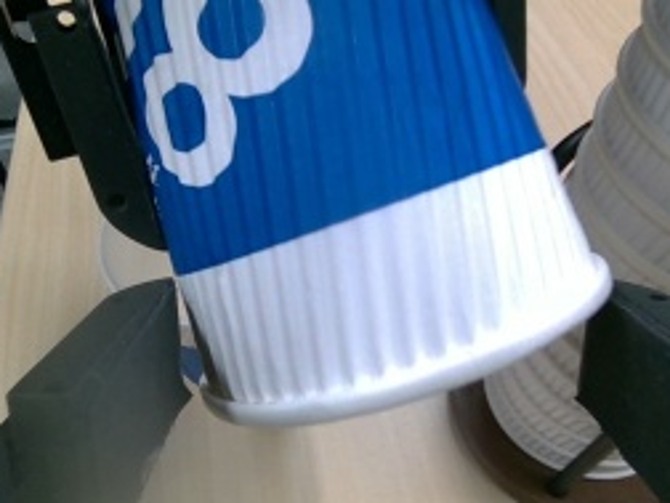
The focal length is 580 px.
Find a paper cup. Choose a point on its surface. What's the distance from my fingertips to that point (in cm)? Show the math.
Where the fingertips would meet: pixel (376, 309), depth: about 11.2 cm
Paper cup: pixel (384, 262), depth: about 6.3 cm
Forward = object depth - fingertip depth = 6.3 - 11.2 = -4.9 cm
Right of the fingertips: about -0.3 cm
Down from the fingertips: about -0.8 cm
Total distance = sqrt(forward^2 + right^2 + down^2) = sqrt((-4.9)^2 + (-0.3)^2 + (-0.8)^2) = 5.0 cm
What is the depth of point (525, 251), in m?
0.081
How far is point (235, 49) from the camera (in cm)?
6.5
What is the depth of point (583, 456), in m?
0.193
